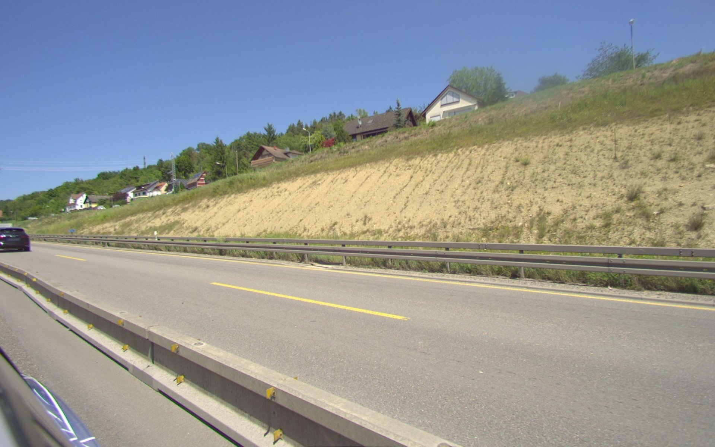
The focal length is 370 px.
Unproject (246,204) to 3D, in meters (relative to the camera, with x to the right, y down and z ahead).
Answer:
(-8.86, -1.47, 31.13)

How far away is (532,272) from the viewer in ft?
29.9

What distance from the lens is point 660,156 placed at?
45.2 feet

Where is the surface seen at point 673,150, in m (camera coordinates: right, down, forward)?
(11.86, -2.57, 13.69)

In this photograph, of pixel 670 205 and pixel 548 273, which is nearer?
pixel 548 273

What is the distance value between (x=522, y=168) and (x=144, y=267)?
16.7 m

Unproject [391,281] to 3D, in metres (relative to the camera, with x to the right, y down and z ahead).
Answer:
(1.01, 1.48, 9.53)

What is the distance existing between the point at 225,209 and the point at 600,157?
27.1 m

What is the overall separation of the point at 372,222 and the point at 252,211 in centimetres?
1343

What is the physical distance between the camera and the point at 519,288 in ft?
27.1

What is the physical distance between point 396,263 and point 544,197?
23.7 ft

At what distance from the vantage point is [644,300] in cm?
680

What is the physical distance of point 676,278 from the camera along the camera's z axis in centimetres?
716

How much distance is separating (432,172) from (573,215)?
8.76 metres

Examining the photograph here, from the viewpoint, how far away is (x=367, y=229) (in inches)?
717

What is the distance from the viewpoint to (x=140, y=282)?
10309 millimetres

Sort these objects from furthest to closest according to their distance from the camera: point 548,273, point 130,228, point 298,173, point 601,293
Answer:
point 130,228 → point 298,173 → point 548,273 → point 601,293

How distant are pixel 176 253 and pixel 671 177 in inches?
902

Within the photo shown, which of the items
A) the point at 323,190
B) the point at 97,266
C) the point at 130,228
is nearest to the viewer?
the point at 97,266

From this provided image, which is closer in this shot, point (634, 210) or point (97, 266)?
point (634, 210)

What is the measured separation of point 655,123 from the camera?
1583 centimetres

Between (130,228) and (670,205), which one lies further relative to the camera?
(130,228)

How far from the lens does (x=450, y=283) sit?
890 centimetres
